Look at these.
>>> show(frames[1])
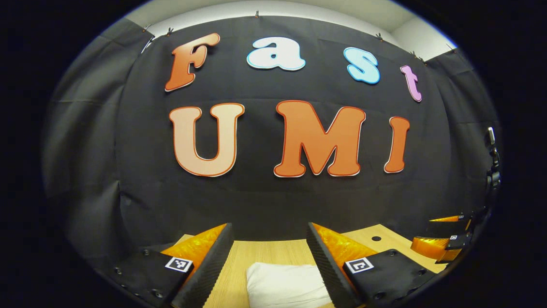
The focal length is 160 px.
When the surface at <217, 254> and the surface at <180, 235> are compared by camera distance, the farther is the surface at <180, 235>.
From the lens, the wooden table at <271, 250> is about 53.9 cm away.
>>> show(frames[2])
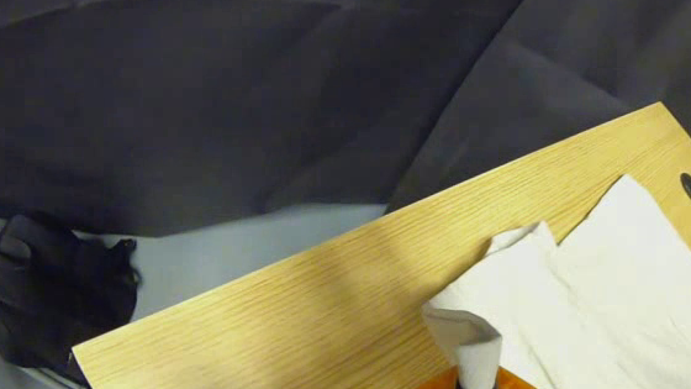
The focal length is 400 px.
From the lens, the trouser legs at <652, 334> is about 23.6 cm away.
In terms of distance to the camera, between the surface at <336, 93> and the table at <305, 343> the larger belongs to the surface at <336, 93>.
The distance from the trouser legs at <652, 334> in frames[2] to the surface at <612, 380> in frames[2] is 8.1 cm.
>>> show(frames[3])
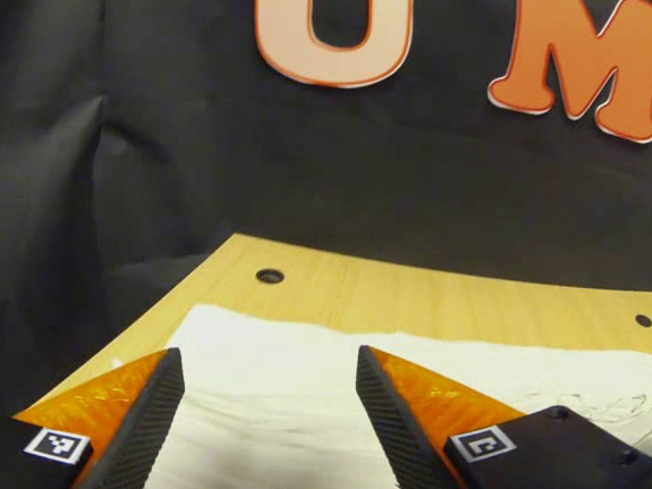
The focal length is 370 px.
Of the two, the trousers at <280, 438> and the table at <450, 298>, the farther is the table.
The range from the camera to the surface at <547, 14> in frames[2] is 47.0 cm.
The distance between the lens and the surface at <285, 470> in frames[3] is 33.5 cm.
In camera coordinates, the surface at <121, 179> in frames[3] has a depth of 68.6 cm.
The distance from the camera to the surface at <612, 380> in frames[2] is 20.1 cm.
